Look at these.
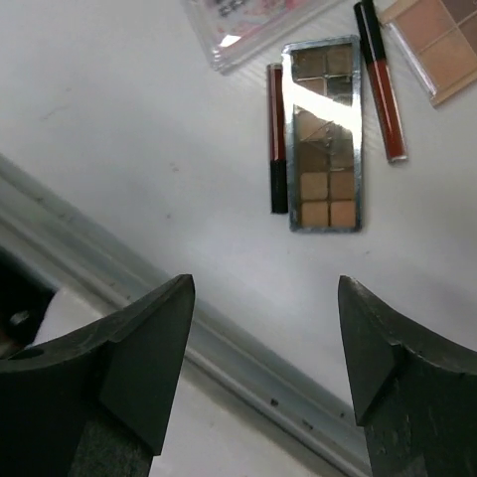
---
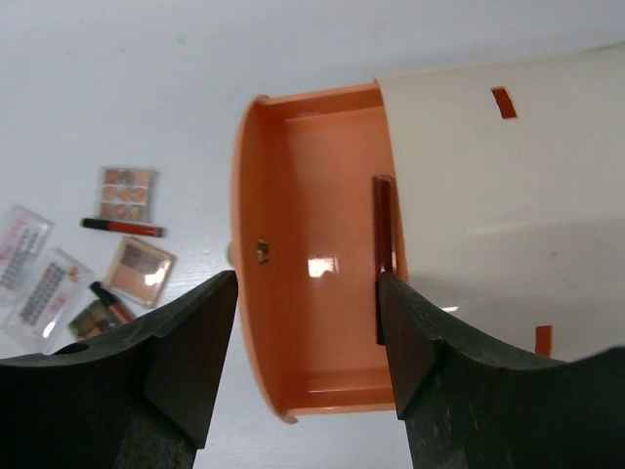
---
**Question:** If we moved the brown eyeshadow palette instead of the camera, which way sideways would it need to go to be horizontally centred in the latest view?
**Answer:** right

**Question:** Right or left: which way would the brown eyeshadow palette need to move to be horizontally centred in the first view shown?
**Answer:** left

